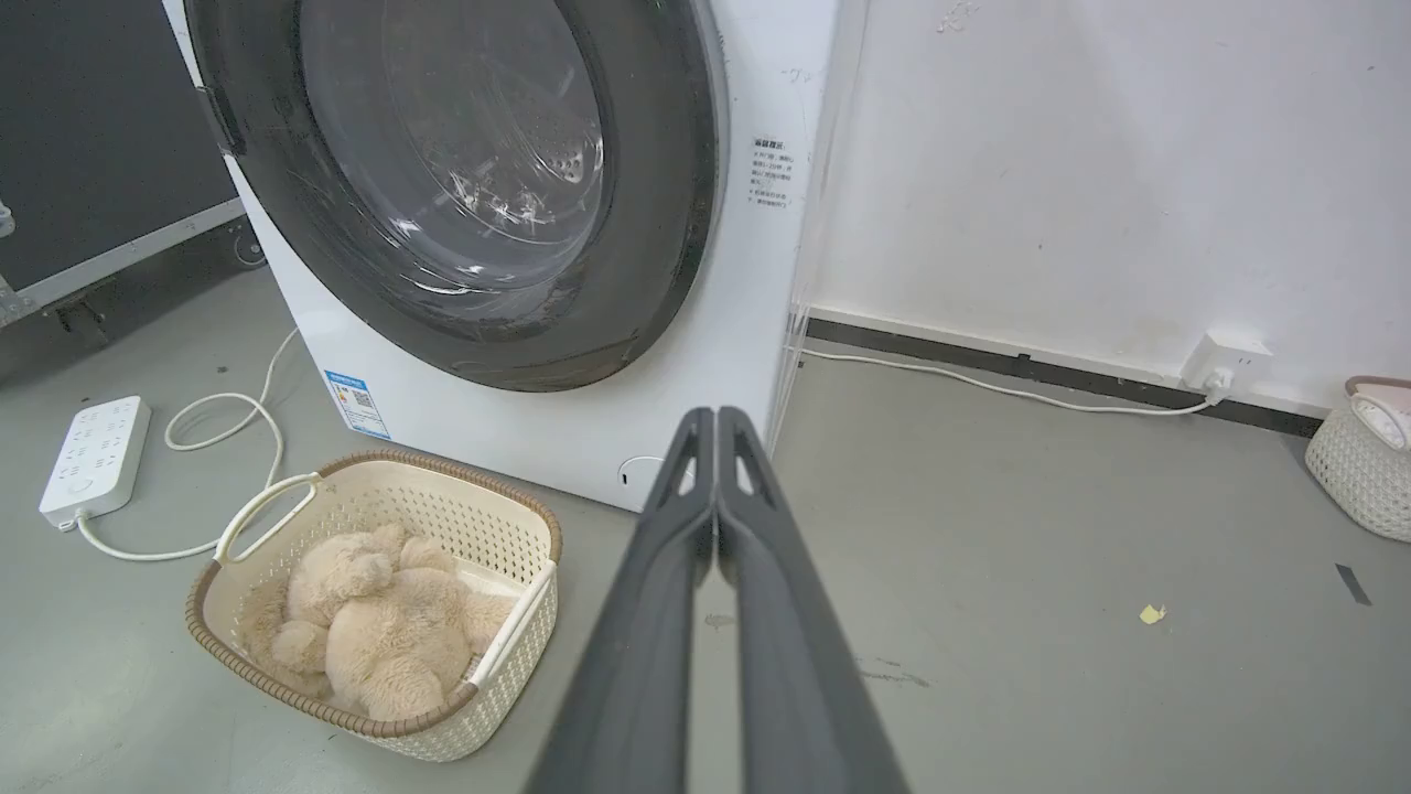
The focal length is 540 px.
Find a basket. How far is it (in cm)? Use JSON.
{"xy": [492, 525], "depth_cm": 59.6}
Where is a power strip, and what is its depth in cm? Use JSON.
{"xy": [100, 453], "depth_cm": 73.3}
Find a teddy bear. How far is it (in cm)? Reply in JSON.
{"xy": [389, 624], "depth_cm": 48.2}
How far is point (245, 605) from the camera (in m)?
0.498
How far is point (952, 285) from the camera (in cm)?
93.3
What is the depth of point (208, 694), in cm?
52.8
